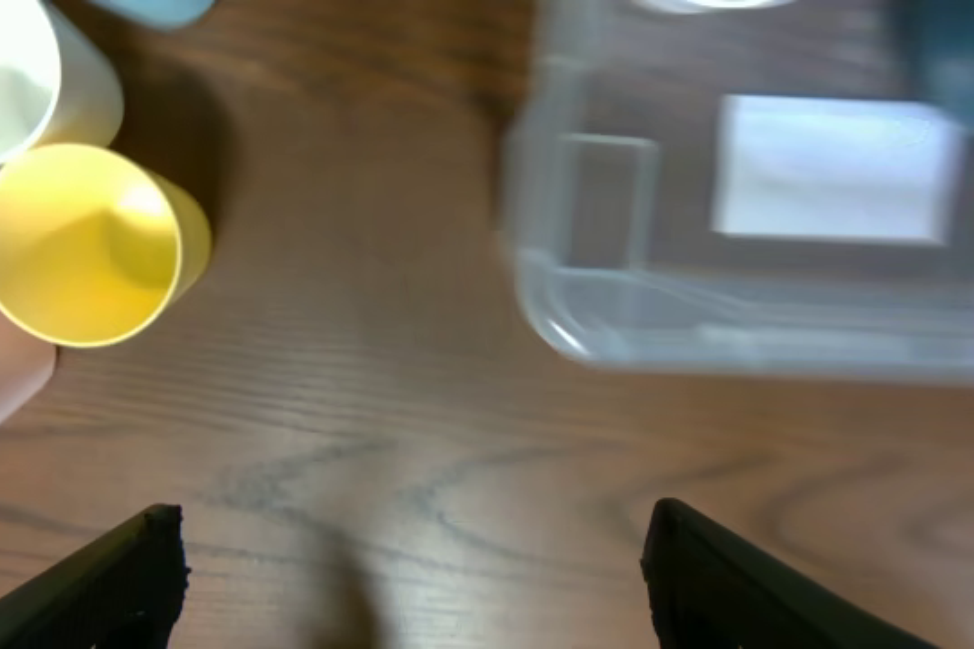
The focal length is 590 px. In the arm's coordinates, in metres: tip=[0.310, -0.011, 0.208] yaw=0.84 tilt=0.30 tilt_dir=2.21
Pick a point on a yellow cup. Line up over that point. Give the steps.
Yellow cup: at (92, 231)
Where the gripper would land: (375, 322)
Error right in the picture ≈ -0.139 m
Error up in the picture ≈ 0.047 m
Picture right, in the arm's axes = (cos(yaw), sin(yaw)) = (cos(0.84), sin(0.84)) = (0.667, 0.745)
Picture up, in the arm's axes = (-sin(yaw), cos(yaw)) = (-0.745, 0.667)
Move = error right × picture right + error up × picture up = -0.139 × (0.667, 0.745) + 0.047 × (-0.745, 0.667) = (-0.128, -0.072) m
New position = tip + move = (0.310, -0.011) + (-0.128, -0.072) = (0.182, -0.083) m
Distance to move = √((-0.128)² + (-0.072)²) = 0.147 m
Already lined up (within 0.02 m)? 0.147 ≥ 0.02, so no
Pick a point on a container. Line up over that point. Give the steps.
Container: at (742, 188)
Where the gripper would land: (375, 322)
Error right in the picture ≈ 0.196 m
Error up in the picture ≈ 0.072 m
Picture right, in the arm's axes = (cos(yaw), sin(yaw)) = (cos(0.84), sin(0.84)) = (0.667, 0.745)
Picture up, in the arm's axes = (-sin(yaw), cos(yaw)) = (-0.745, 0.667)
Move = error right × picture right + error up × picture up = 0.196 × (0.667, 0.745) + 0.072 × (-0.745, 0.667) = (0.077, 0.194) m
New position = tip + move = (0.310, -0.011) + (0.077, 0.194) = (0.387, 0.183) m
Distance to move = √(0.077² + 0.194²) = 0.209 m
Already lined up (within 0.02 m)? 0.209 ≥ 0.02, so no
